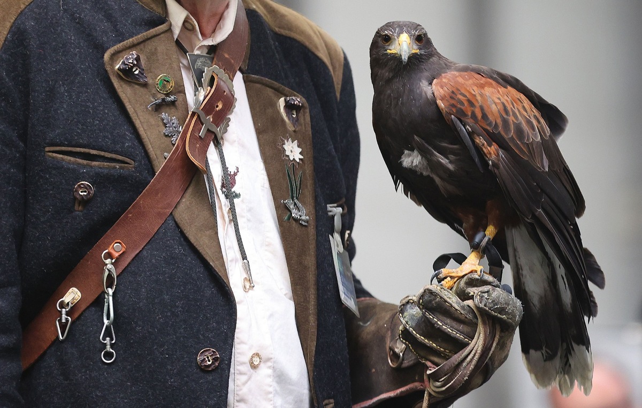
- Distance, the harris's hawk @ <490, 186> to the spot at <143, 260>?
- Around 0.43 m
- So how far away from us is the harris's hawk @ <490, 186> in this picture?
- Around 1.19 m
- Say the depth of the id badge card @ <343, 274>.
- Around 1.37 m
- From the camera, how far is the bolo tie @ <224, 170>?
- Around 1.24 m
